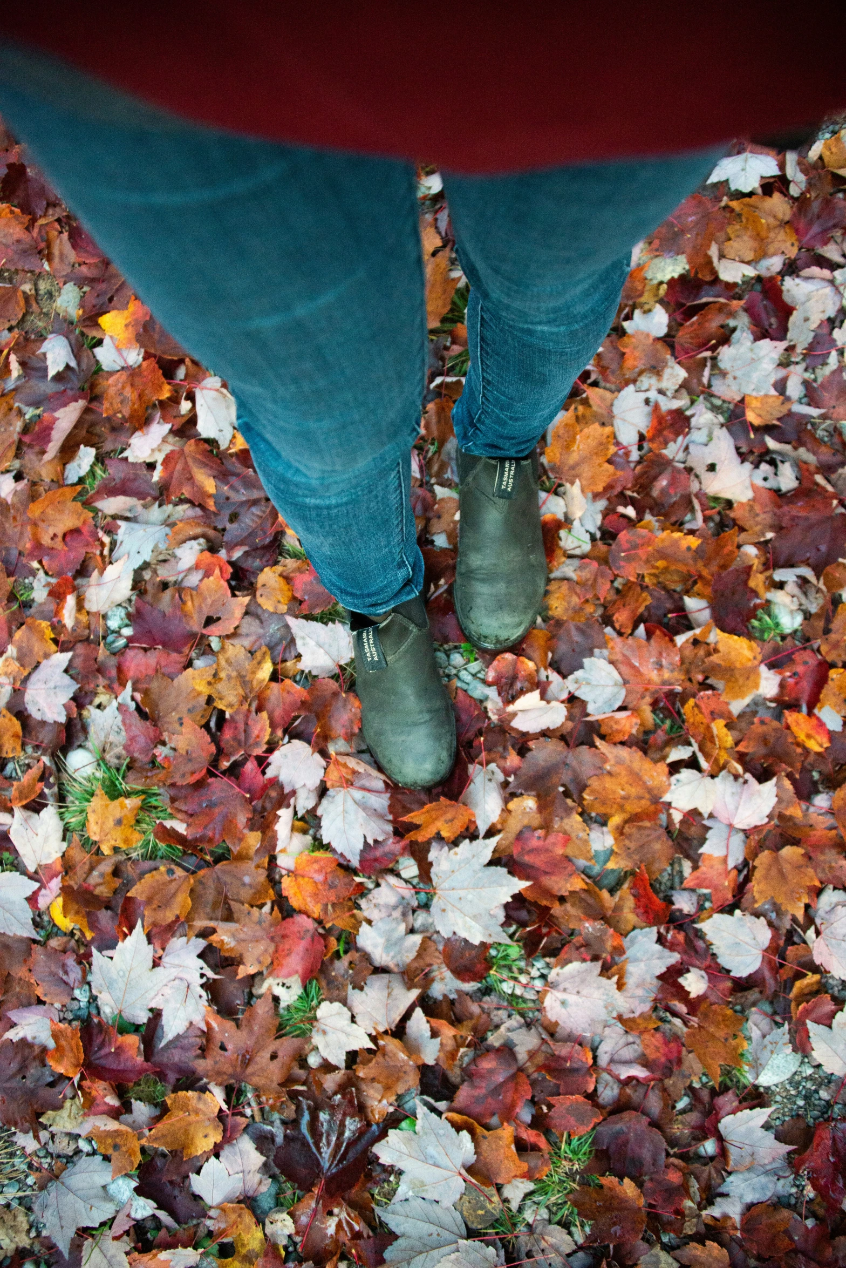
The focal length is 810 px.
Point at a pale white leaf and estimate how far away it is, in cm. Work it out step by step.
Location: (181, 987)
Opposite edges: (175, 1037), (186, 938)
Size in the image = sqrt((186 - 175)**2 + (1037 - 938)**2) = 100 px
Real size ~ 10.1 cm
Depth = focal length * real size / size in the image = 810 * 10.1 / 100 = 81.8 cm
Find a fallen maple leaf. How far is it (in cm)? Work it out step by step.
Location: (248, 1049)
Opposite edges: (205, 1046), (301, 1051)
Size in the image = sqrt((301 - 205)**2 + (1051 - 1046)**2) = 96 px
Real size ~ 9.6 cm
Depth = focal length * real size / size in the image = 810 * 9.6 / 96 = 81.0 cm
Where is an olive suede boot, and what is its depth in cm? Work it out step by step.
Location: (498, 550)
Opposite edges: (498, 649), (500, 459)
Size in the image = sqrt((500 - 498)**2 + (649 - 459)**2) = 190 px
Real size ~ 20.7 cm
Depth = focal length * real size / size in the image = 810 * 20.7 / 190 = 88.2 cm
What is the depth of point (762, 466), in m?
0.962
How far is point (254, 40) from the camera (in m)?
0.339
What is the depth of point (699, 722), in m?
0.872
